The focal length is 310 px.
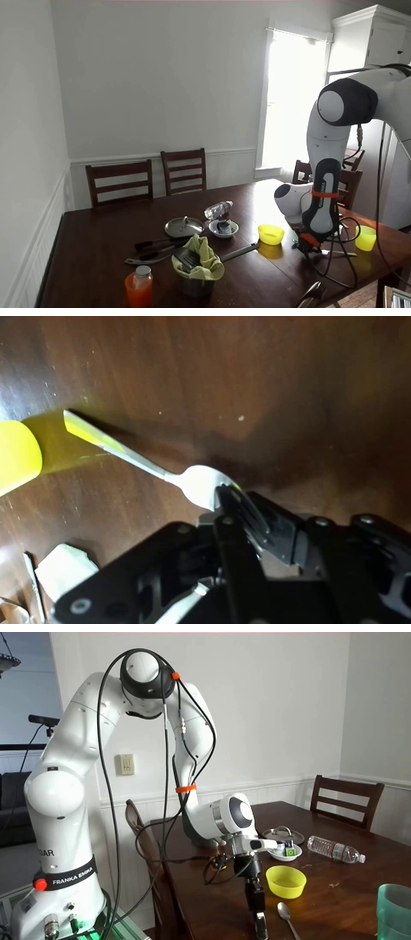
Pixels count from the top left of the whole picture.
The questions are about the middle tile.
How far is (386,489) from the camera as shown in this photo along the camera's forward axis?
143 millimetres

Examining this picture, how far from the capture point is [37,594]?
411mm

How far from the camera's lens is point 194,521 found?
211mm

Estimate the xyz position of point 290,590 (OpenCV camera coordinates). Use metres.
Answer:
(0.024, 0.035, 0.093)

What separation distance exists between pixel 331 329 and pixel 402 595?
3.96 inches

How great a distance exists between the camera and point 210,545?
0.12 m

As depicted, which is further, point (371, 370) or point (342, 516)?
point (342, 516)

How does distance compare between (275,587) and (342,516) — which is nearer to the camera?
(275,587)

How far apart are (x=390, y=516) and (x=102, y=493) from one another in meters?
0.20

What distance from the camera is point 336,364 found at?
135mm

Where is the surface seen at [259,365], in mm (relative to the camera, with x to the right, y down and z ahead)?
(25, -49, 151)

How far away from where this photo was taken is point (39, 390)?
0.821ft

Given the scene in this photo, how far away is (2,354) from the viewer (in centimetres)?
26.2

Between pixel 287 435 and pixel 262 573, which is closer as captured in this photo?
pixel 262 573

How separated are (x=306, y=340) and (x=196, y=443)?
3.13 inches

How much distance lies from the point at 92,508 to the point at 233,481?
0.15 meters

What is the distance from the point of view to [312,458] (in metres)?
0.15
